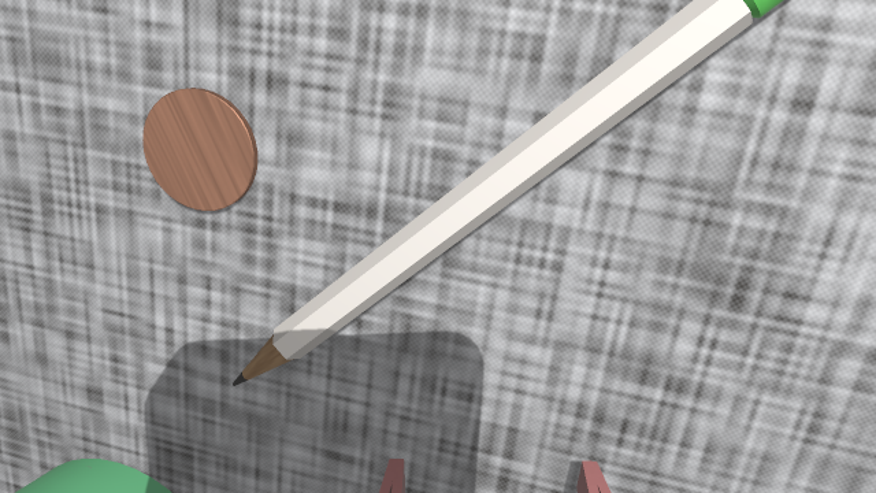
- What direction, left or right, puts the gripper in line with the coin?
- Left.
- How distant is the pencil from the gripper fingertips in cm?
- 6.1 cm.
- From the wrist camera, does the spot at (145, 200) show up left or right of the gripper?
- Left.
